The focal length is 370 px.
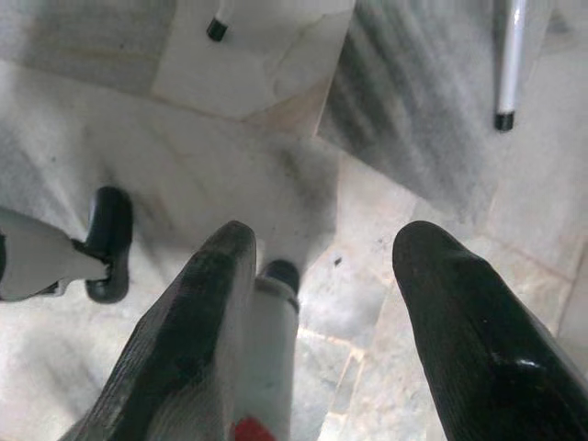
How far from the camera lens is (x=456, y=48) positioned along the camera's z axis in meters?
0.63

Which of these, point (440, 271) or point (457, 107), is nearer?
point (440, 271)

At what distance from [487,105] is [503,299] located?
0.67 m

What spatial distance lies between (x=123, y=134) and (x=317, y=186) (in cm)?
34.3

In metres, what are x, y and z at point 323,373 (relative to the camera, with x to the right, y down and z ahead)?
(0.055, 0.272, 0.643)

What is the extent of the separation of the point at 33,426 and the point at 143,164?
0.49 meters

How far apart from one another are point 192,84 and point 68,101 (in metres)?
0.21

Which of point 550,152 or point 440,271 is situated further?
point 550,152

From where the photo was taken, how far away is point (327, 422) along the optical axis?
63.0 cm

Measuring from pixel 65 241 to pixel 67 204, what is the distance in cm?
22.8

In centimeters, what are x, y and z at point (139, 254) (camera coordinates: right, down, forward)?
(-26.3, 6.7, 64.4)

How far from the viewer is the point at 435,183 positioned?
0.63m

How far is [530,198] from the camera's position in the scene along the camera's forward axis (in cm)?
61.5

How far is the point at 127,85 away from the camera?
2.092ft

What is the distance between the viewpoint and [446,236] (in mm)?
88

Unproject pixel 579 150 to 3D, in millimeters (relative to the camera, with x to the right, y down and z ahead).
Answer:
(473, -108, 611)

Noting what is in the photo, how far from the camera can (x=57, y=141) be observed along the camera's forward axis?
64.1 cm

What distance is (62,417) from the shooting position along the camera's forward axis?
64.8 centimetres

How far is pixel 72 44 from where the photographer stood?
2.101ft

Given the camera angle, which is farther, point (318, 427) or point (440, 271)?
point (318, 427)

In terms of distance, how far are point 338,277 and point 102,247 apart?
1.247 feet
